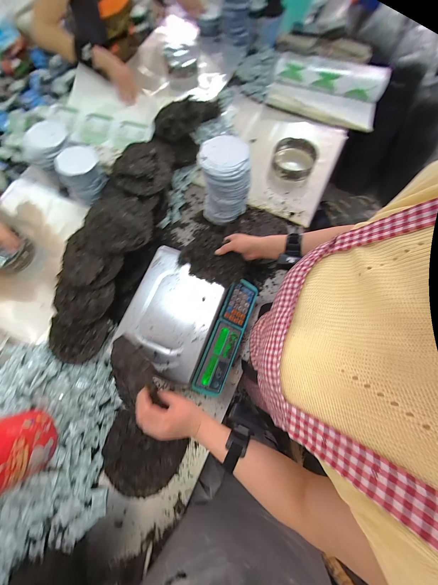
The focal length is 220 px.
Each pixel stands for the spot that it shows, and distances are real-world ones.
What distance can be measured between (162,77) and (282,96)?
26.78 inches

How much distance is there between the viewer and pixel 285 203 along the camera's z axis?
2.794 feet

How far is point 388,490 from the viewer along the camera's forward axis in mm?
159

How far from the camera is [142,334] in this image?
1.866 feet

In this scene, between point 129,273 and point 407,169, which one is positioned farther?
point 407,169

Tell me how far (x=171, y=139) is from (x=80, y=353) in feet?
2.844

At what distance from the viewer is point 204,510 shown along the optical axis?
578mm

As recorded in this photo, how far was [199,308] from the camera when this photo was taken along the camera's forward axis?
0.585m

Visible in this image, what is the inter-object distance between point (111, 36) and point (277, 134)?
3.009 ft

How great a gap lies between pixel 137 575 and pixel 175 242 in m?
0.921

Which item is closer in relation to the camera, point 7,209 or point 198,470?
point 198,470

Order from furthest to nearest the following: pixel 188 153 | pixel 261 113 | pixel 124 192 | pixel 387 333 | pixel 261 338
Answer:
pixel 261 113
pixel 188 153
pixel 124 192
pixel 261 338
pixel 387 333

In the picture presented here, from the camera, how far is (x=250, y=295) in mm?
656

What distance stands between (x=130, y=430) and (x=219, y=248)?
50.6 cm

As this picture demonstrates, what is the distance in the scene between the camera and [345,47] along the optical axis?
42.33 inches

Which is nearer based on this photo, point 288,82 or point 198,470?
point 198,470

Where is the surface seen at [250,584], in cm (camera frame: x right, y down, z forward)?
(5.8, 54.8, 41.3)

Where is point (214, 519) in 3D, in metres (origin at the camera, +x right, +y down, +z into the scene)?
(-0.012, 0.563, 0.545)

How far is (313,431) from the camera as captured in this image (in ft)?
0.699

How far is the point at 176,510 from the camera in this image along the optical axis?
23.17 inches

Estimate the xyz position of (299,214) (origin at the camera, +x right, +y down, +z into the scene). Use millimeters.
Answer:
(307, -296, 836)

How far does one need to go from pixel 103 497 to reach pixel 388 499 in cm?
73.2

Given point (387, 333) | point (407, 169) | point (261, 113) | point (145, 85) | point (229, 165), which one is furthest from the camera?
point (407, 169)
